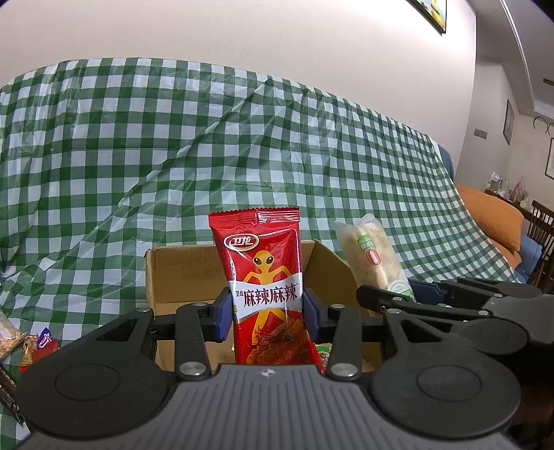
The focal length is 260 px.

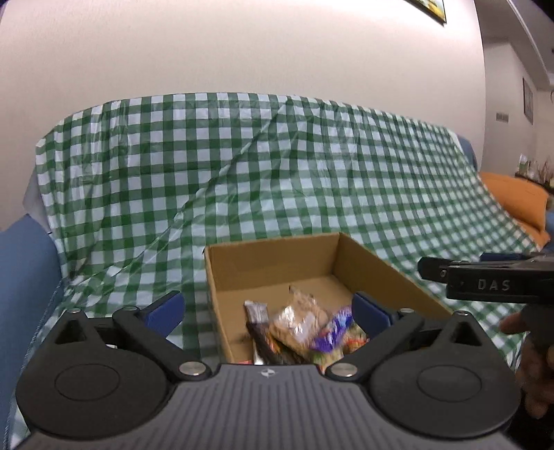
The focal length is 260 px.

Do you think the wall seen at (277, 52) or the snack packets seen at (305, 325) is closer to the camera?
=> the snack packets
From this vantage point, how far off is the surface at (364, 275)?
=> 17.9 inches
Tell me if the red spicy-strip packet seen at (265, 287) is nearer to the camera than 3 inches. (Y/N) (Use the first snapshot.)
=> N
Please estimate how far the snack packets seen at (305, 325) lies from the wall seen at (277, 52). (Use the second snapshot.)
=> 34.7 inches
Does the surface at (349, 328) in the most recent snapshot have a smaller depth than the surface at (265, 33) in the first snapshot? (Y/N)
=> Y
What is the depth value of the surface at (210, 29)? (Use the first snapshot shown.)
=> 22.2 inches
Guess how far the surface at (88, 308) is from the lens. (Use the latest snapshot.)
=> 15.9 inches
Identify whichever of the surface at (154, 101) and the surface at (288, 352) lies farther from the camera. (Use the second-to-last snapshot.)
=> the surface at (154, 101)
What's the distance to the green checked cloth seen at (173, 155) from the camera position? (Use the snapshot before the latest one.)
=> 20.3 inches
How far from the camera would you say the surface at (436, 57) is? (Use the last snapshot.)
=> 39.5 inches
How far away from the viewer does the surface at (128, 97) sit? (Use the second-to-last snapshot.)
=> 17.2 inches
